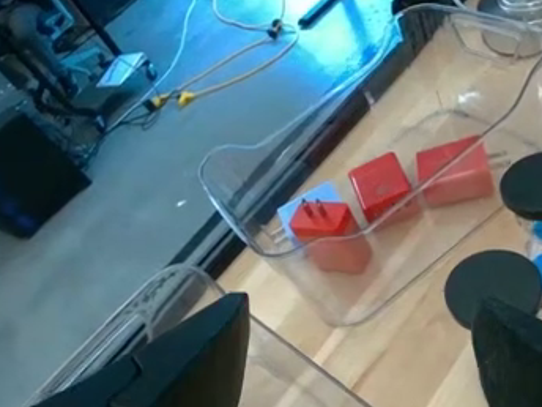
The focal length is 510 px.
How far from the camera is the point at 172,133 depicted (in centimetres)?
278.0

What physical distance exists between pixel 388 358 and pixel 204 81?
290.2 cm

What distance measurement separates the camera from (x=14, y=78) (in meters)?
3.24

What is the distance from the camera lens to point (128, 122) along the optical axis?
3.16 m

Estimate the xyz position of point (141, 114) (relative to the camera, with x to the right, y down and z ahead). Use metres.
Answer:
(-0.775, -0.532, 3.169)

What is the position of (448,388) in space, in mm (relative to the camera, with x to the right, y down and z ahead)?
(114, 119, 313)

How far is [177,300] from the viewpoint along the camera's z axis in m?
0.39

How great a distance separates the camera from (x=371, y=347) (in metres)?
0.36

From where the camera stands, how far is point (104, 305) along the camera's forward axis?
1.98 metres

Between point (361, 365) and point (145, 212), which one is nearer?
point (361, 365)

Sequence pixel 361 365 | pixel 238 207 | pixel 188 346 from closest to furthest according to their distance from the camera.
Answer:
pixel 188 346 → pixel 361 365 → pixel 238 207

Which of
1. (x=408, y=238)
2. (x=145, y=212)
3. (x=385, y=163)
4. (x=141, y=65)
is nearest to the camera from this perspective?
(x=408, y=238)

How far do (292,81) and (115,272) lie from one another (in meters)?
1.25

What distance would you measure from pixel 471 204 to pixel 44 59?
3.52 metres

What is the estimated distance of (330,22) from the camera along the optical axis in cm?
287.7

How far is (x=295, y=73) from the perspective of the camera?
2639 mm

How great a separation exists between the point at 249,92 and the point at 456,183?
7.807ft

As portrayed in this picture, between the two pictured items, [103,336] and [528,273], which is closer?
[528,273]

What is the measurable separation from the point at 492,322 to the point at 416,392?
10.13 inches

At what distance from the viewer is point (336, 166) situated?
527 mm

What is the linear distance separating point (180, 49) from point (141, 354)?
12.311ft

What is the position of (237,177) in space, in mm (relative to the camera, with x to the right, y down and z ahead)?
(-30, -24, 480)

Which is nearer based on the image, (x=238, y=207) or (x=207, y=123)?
(x=238, y=207)
